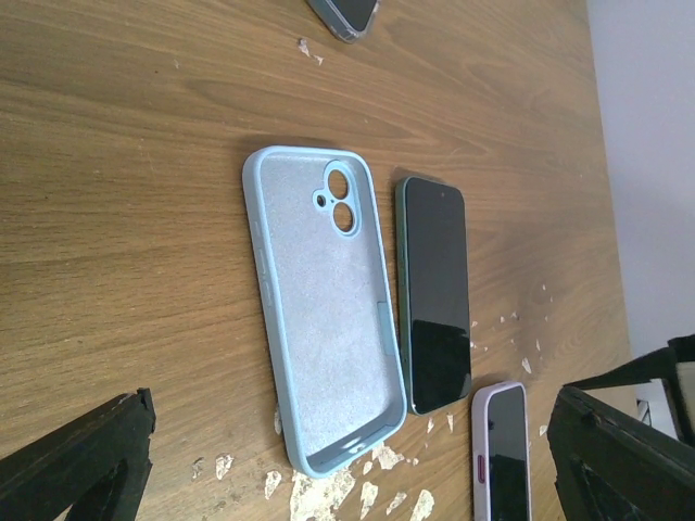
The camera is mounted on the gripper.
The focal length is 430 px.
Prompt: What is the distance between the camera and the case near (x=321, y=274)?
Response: 210mm.

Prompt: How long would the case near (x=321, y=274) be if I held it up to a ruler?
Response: 150mm.

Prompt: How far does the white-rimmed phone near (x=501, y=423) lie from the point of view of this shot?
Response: 316mm.

